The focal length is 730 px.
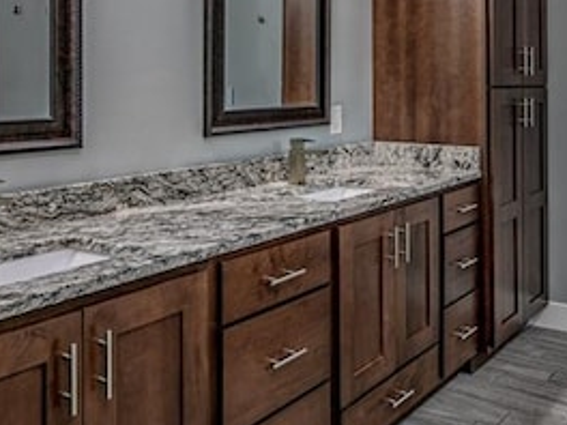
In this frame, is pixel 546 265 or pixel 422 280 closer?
pixel 422 280

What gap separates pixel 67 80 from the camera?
6.84 ft

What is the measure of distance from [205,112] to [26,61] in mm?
658

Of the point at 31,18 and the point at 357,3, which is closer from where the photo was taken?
the point at 31,18

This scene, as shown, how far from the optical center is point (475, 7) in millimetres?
2931

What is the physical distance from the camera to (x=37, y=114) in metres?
2.04

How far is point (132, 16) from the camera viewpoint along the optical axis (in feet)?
7.33

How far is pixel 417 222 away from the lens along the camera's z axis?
104 inches

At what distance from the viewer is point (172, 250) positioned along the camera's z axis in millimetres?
1732

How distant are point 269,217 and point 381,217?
18.8 inches

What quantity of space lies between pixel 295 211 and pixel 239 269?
383 millimetres

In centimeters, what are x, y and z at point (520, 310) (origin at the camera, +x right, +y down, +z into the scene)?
(111, 45, 337)

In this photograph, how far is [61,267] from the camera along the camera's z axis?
69.7 inches

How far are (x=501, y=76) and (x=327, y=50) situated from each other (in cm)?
77

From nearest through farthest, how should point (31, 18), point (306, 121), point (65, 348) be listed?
point (65, 348)
point (31, 18)
point (306, 121)

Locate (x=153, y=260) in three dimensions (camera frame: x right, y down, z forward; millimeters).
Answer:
(-278, 100, 1647)

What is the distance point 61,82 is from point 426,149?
65.7 inches

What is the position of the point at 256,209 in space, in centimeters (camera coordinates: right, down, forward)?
(-8, -1, 226)

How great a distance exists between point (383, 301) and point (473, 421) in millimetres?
652

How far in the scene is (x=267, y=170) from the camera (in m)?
2.77

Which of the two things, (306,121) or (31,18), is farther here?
(306,121)

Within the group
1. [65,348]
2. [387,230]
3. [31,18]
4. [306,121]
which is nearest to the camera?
[65,348]

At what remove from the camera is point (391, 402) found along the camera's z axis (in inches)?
102
